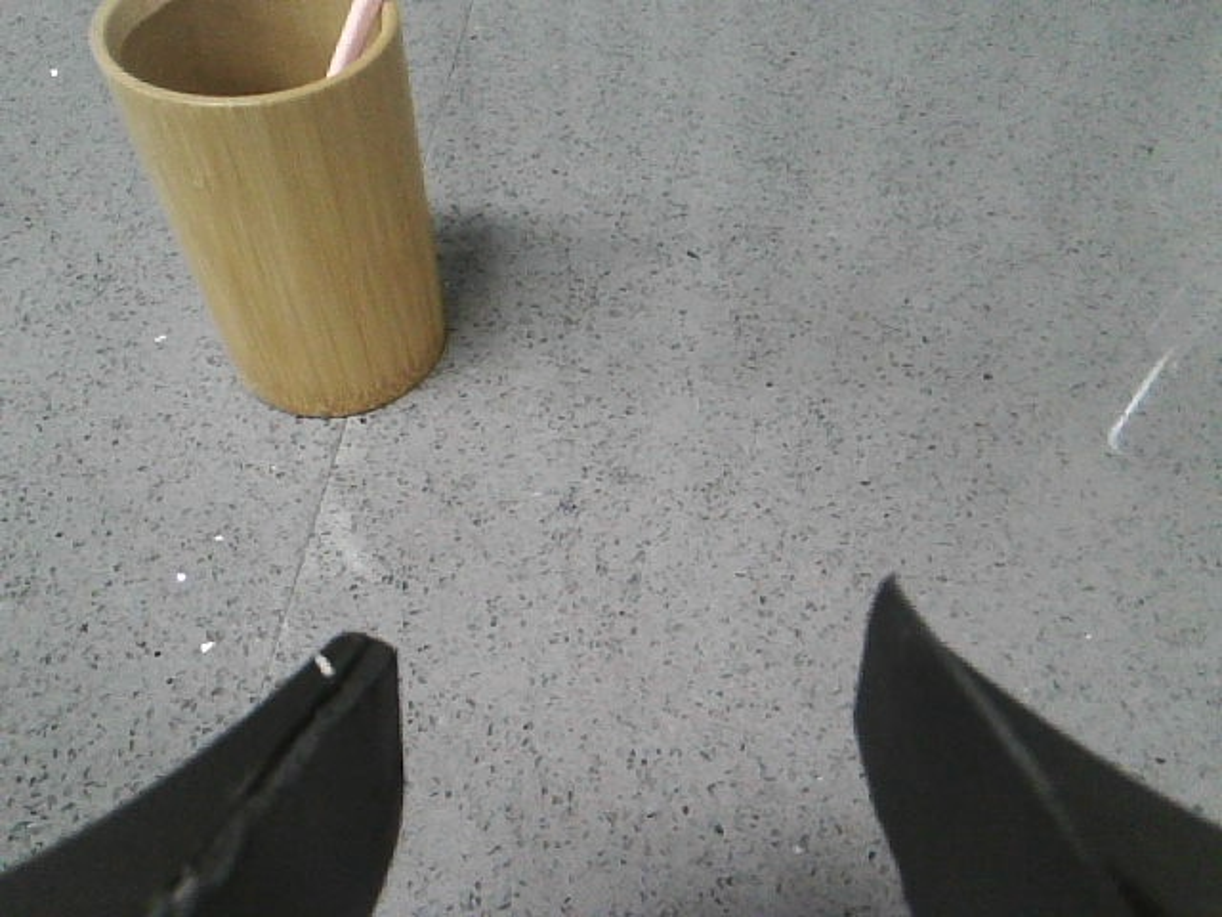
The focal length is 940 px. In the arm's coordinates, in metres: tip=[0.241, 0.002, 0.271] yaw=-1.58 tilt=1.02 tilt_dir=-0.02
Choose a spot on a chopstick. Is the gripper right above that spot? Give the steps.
Chopstick: at (358, 31)
Where the gripper would land: below the picture
Gap right in the picture ≈ -0.071 m
Gap up in the picture ≈ 0.210 m
Picture right, in the arm's axes = (cos(yaw), sin(yaw)) = (cos(-1.58), sin(-1.58)) = (-0.009, -1.000)
Picture up, in the arm's axes = (-sin(yaw), cos(yaw)) = (1.000, -0.009)
Move = gap right * picture right + gap up * picture up = -0.071 * (-0.009, -1.000) + 0.210 * (1.000, -0.009) = (0.211, 0.069) m
Target = tip + move = (0.241, 0.002) + (0.211, 0.069) = (0.452, 0.071) m
Length of the move = sqrt(0.211^2 + 0.069^2) = 0.222 m
Lined up (within 0.02 m)? 0.222 >= 0.02, so no
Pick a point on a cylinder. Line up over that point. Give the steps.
Cylinder: at (279, 201)
Where the gripper would land: below the picture
Gap right in the picture ≈ -0.093 m
Gap up in the picture ≈ 0.168 m
Picture right, in the arm's axes = (cos(yaw), sin(yaw)) = (cos(-1.58), sin(-1.58)) = (-0.009, -1.000)
Picture up, in the arm's axes = (-sin(yaw), cos(yaw)) = (1.000, -0.009)
Move = gap right * picture right + gap up * picture up = -0.093 * (-0.009, -1.000) + 0.168 * (1.000, -0.009) = (0.169, 0.091) m
Target = tip + move = (0.241, 0.002) + (0.169, 0.091) = (0.410, 0.093) m
Length of the move = sqrt(0.169^2 + 0.091^2) = 0.192 m
Lined up to begin with (within 0.02 m)? 0.192 >= 0.02, so no
